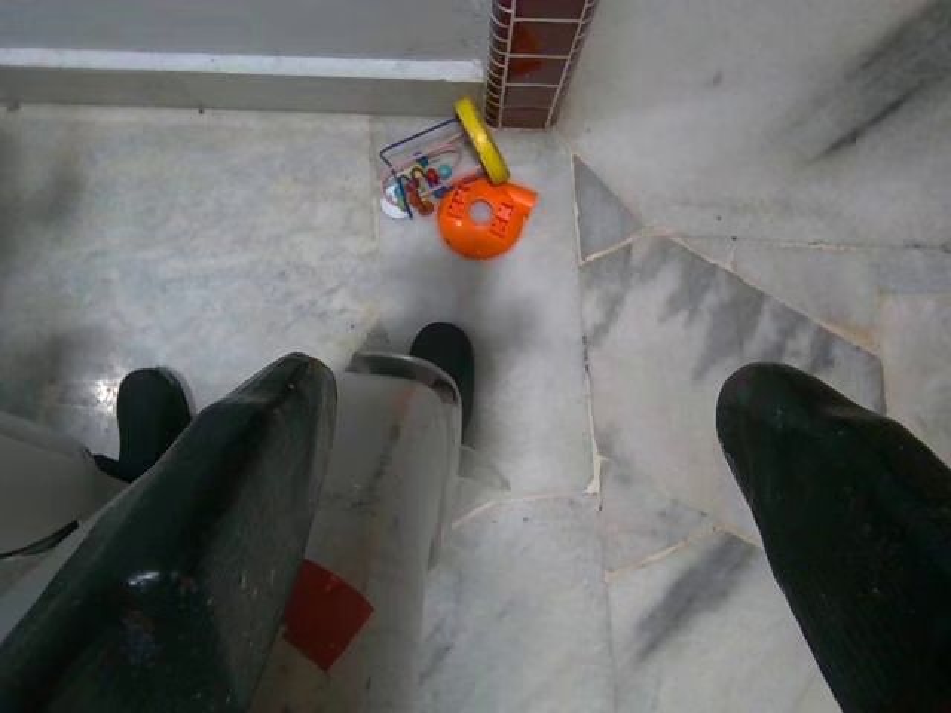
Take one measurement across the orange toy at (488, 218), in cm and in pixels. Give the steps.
Real span ≈ 8.5 cm
Edge pixels: (445, 197), (519, 234)
Span in the image = sqrt((519 - 445)^2 + (234 - 197)^2) = 83 px
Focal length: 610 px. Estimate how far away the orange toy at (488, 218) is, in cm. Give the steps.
Distance from the camera = focal length * real span / span in the image = 610 * 8.5 / 83 = 62.5 cm
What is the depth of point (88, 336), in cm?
64.0
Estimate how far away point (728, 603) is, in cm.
64.7
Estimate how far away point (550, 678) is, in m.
0.646
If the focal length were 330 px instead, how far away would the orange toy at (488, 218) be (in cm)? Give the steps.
Distance from the camera = focal length * real span / span in the image = 330 * 8.5 / 83 = 33.8 cm
